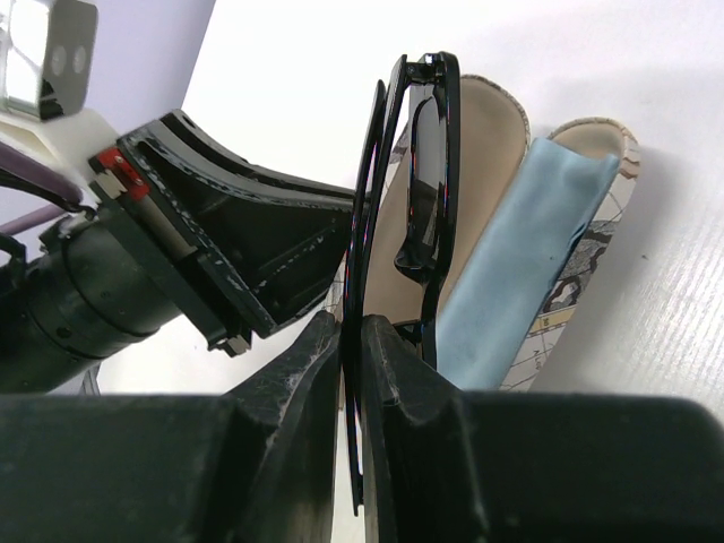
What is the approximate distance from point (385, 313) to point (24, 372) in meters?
0.162

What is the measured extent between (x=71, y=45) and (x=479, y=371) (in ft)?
0.640

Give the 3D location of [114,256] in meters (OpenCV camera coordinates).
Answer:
(-0.099, -0.005, 0.179)

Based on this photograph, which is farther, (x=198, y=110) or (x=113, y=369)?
(x=113, y=369)

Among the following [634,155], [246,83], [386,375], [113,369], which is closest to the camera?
[386,375]

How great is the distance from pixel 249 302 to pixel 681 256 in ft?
0.544

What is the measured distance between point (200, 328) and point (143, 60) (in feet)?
1.949

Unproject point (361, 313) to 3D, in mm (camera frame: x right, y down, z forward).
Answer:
(1, 13, 128)

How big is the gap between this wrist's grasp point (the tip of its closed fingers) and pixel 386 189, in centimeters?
5.6

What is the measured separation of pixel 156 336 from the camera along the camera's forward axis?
1.723 feet

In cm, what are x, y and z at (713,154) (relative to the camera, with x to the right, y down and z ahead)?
(12.5, -4.0, 15.4)

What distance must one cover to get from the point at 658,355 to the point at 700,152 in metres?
0.074

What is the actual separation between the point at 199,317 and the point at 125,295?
0.033 meters

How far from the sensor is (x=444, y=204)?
12.6 cm

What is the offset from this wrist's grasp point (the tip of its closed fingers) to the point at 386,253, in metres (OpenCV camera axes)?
(0.013, -0.024, 0.020)

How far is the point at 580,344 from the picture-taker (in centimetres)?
17.6

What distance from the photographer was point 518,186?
0.548 ft

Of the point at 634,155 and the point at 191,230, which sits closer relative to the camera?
the point at 634,155

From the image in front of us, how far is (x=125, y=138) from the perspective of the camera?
6.29 inches

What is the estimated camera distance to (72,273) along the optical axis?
18.2 cm

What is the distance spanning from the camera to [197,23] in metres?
0.645

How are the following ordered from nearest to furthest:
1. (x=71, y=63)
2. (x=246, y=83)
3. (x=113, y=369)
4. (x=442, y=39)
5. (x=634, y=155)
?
(x=634, y=155)
(x=71, y=63)
(x=442, y=39)
(x=246, y=83)
(x=113, y=369)

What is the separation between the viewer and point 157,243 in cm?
17.0

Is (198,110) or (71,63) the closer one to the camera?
(71,63)

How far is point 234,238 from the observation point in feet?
0.607

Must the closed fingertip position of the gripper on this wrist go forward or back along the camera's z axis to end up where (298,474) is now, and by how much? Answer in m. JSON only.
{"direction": "back", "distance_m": 0.088}

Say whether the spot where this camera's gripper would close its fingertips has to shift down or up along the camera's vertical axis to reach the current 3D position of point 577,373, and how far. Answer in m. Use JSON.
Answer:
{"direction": "down", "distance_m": 0.023}
